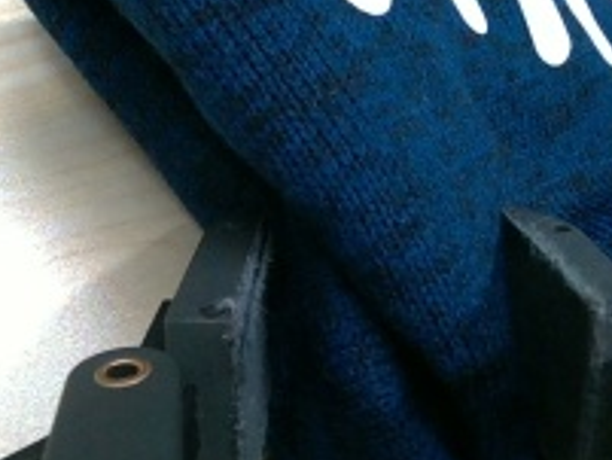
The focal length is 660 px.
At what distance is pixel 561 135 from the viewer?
0.337ft

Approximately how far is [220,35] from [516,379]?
0.175 feet

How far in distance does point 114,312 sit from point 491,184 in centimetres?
5.9

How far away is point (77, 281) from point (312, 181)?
0.049 metres

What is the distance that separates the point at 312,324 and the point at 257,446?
0.015 meters

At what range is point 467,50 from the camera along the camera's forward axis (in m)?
0.097

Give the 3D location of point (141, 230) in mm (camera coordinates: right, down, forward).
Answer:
(-27, 0, 110)

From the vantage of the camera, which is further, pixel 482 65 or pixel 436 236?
pixel 482 65

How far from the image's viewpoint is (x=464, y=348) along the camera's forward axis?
0.253 ft

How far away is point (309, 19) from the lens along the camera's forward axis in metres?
0.071

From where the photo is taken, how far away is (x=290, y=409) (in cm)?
8.3

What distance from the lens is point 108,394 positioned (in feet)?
0.200

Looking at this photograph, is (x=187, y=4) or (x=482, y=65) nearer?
(x=187, y=4)

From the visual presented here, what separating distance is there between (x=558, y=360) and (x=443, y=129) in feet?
0.101

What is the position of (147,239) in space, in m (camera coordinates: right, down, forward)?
(-0.026, 0.001, 0.110)

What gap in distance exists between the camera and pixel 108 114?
0.118m

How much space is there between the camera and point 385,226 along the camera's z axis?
0.242ft

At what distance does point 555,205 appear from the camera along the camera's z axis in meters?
0.098

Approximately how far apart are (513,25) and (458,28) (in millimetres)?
26

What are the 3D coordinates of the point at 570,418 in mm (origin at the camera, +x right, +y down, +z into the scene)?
(29, 21, 72)
